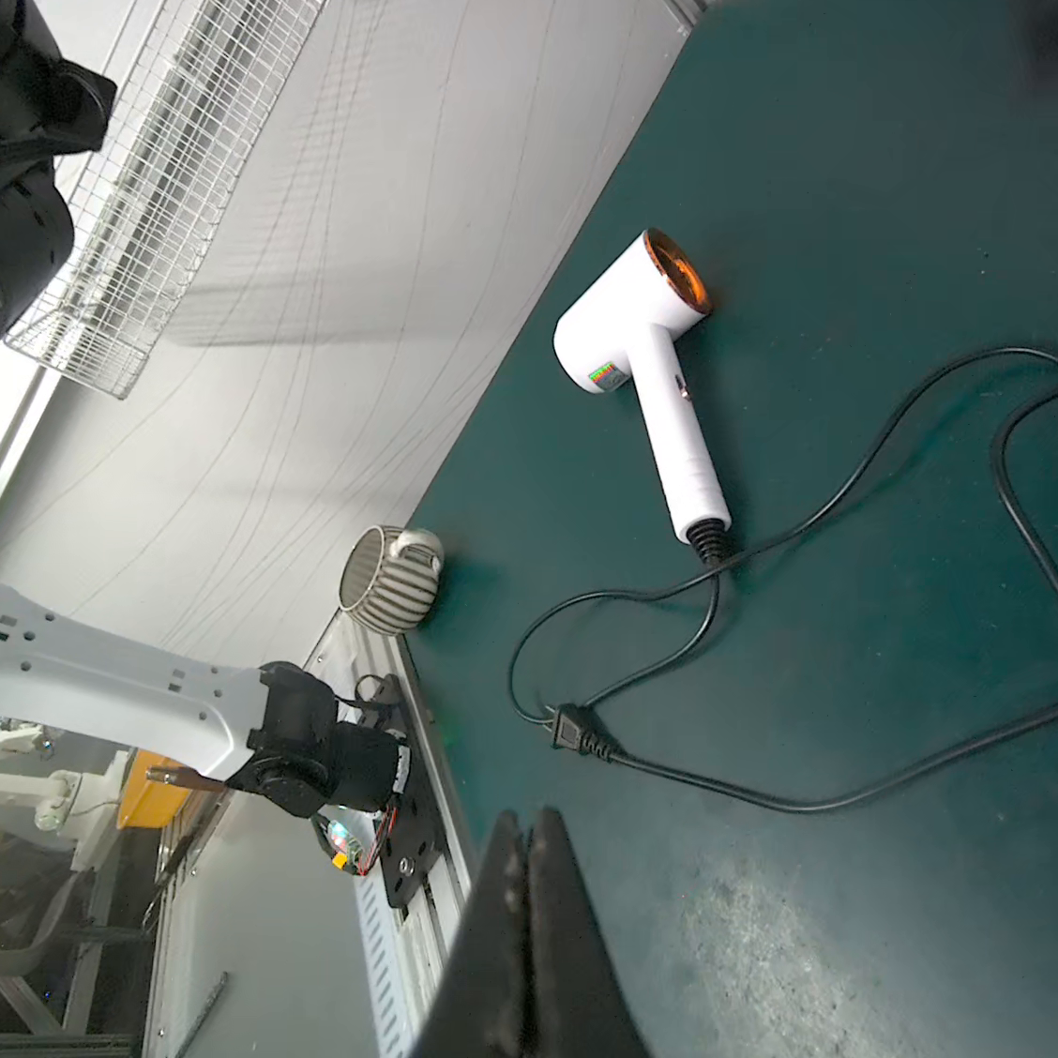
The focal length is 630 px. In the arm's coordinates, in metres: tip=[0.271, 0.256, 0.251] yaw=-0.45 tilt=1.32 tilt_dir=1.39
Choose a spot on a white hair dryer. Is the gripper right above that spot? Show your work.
White hair dryer: at (643, 301)
Spot straight below the gripper: (1041, 1000)
Error right in the picture ≈ -0.052 m
Error up in the picture ≈ 0.388 m
Picture right, in the arm's axes = (cos(yaw), sin(yaw)) = (cos(-0.45), sin(-0.45)) = (0.900, -0.435)
Picture up, in the arm's axes = (-sin(yaw), cos(yaw)) = (0.435, 0.900)
Move = error right × picture right + error up × picture up = -0.052 × (0.900, -0.435) + 0.388 × (0.435, 0.900) = (0.122, 0.372) m
New position = tip + move = (0.271, 0.256) + (0.122, 0.372) = (0.393, 0.628) m
Length of the move = √(0.122² + 0.372²) = 0.391 m
Lined up (within 0.02 m)? 0.391 ≥ 0.02, so no
